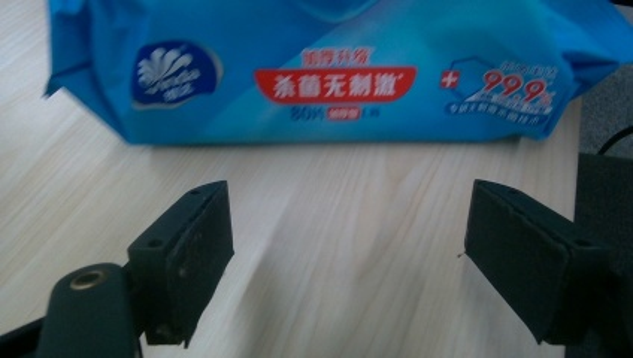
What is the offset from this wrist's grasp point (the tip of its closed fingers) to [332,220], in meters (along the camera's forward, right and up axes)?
(0.017, -0.004, -0.010)

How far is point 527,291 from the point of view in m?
0.07

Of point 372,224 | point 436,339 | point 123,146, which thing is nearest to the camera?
point 436,339

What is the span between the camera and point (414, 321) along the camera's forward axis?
111 mm

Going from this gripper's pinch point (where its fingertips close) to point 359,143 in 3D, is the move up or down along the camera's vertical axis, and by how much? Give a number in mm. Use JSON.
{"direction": "up", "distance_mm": 22}

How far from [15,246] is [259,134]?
10.5cm

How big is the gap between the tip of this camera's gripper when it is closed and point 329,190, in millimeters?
25

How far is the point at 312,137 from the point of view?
14.1 centimetres

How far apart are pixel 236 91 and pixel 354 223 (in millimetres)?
69

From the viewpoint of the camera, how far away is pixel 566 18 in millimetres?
120

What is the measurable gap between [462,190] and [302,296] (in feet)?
0.26

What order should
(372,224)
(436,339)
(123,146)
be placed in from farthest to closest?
(123,146)
(372,224)
(436,339)

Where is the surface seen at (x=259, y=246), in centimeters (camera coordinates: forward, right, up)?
(12.5, -2.2, -2.7)

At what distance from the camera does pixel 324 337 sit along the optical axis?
0.11 m

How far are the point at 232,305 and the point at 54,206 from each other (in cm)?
8.9

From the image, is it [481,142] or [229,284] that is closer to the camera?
[229,284]

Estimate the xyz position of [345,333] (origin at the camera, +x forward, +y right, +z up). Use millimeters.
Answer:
(110, 10, -53)

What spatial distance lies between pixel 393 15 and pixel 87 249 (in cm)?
14.3

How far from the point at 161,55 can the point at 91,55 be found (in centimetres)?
2.6

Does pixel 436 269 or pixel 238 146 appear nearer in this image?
pixel 436 269

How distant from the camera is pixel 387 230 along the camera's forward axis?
0.13 m

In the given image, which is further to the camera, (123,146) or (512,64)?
(123,146)

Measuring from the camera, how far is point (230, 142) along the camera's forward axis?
0.471 ft

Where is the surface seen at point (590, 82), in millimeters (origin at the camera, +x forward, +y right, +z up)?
(124, 107, 37)

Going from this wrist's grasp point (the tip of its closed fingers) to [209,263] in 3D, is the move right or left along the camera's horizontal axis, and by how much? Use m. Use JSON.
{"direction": "left", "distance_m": 0.036}

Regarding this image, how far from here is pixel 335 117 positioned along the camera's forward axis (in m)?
0.13

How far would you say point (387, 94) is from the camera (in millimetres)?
128
